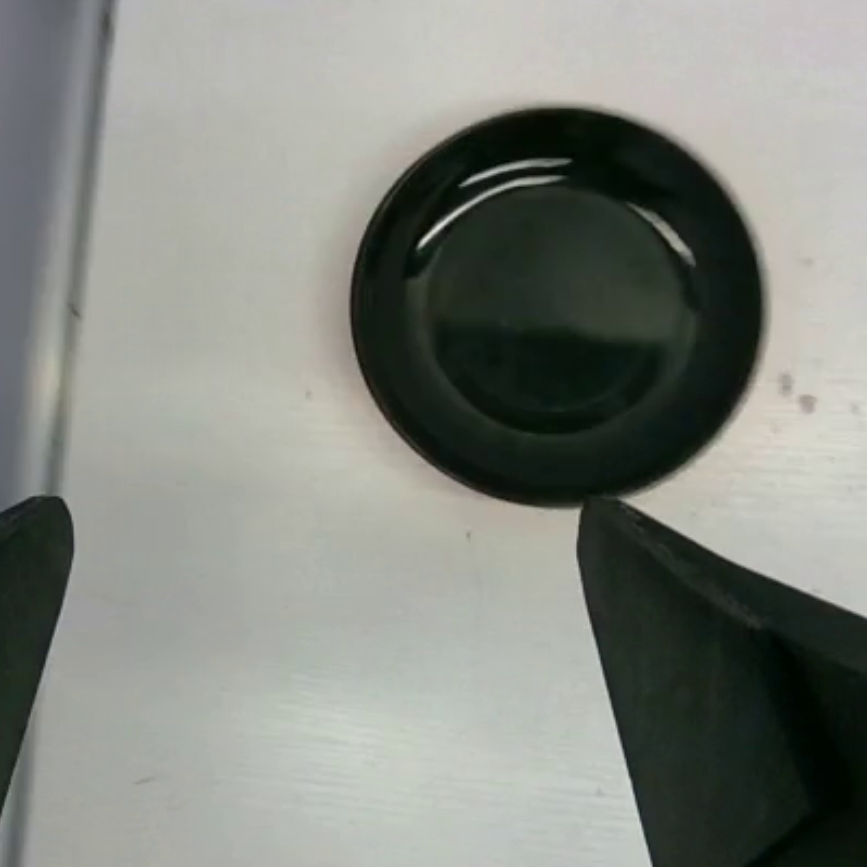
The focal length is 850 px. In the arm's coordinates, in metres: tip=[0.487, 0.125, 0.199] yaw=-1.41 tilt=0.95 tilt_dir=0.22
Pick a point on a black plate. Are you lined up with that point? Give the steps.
Black plate: at (558, 313)
Going straight down, the gripper lands at: (383, 495)
Offset right in the picture ≈ 0.068 m
Offset up in the picture ≈ 0.069 m
Picture right, in the arm's axes = (cos(yaw), sin(yaw)) = (cos(-1.41), sin(-1.41)) = (0.160, -0.987)
Picture up, in the arm's axes = (-sin(yaw), cos(yaw)) = (0.987, 0.160)
Move = offset right * picture right + offset up * picture up = 0.068 * (0.160, -0.987) + 0.069 * (0.987, 0.160) = (0.079, -0.056) m
New position = tip + move = (0.487, 0.125) + (0.079, -0.056) = (0.566, 0.069) m
Length of the move = sqrt(0.079^2 + (-0.056)^2) = 0.097 m
Lined up (within 0.02 m)? 0.097 >= 0.02, so no
